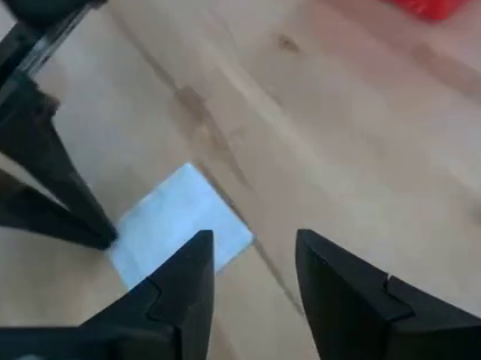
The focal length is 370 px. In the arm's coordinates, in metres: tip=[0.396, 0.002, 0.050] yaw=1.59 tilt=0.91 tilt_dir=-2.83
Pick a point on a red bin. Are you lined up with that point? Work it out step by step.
Red bin: at (431, 0)
Spot straight below the gripper: (300, 293)
Offset right in the picture ≈ 0.081 m
Offset up in the picture ≈ 0.132 m
Picture right, in the arm's axes = (cos(yaw), sin(yaw)) = (cos(1.59), sin(1.59)) = (-0.019, 1.000)
Picture up, in the arm's axes = (-sin(yaw), cos(yaw)) = (-1.000, -0.019)
Move = offset right × picture right + offset up × picture up = 0.081 × (-0.019, 1.000) + 0.132 × (-1.000, -0.019) = (-0.134, 0.078) m
Target = tip + move = (0.396, 0.002) + (-0.134, 0.078) = (0.262, 0.080) m
Distance to move = √((-0.134)² + 0.078²) = 0.155 m
Lined up (within 0.02 m)? 0.155 ≥ 0.02, so no
